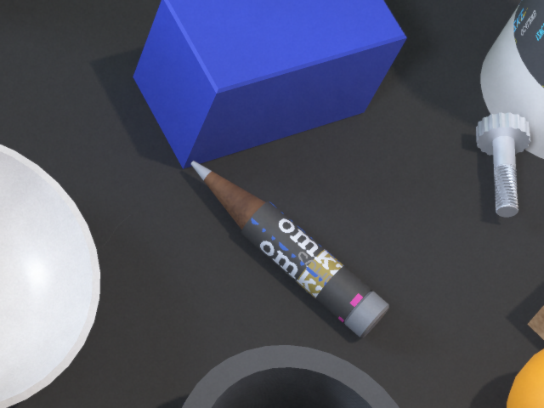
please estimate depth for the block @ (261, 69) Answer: 71.6 cm
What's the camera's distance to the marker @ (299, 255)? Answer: 72.8 cm
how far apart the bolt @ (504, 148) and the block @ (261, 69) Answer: 13.1 cm
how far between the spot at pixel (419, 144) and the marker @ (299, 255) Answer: 9.9 cm
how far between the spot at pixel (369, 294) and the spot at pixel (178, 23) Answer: 13.5 cm
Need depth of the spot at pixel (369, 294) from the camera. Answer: 72.6 cm
